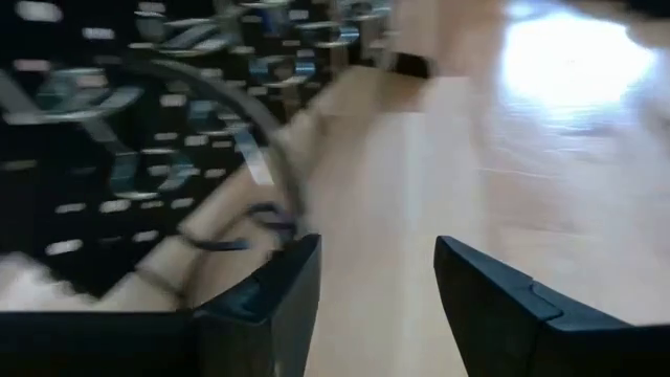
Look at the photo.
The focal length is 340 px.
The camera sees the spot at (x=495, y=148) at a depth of 23 centimeters.
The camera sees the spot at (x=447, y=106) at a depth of 27 centimeters.
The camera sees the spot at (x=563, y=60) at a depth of 30 centimeters.
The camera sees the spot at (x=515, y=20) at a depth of 35 centimeters.
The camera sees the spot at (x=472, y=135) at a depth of 25 centimeters.
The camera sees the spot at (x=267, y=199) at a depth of 23 centimeters.
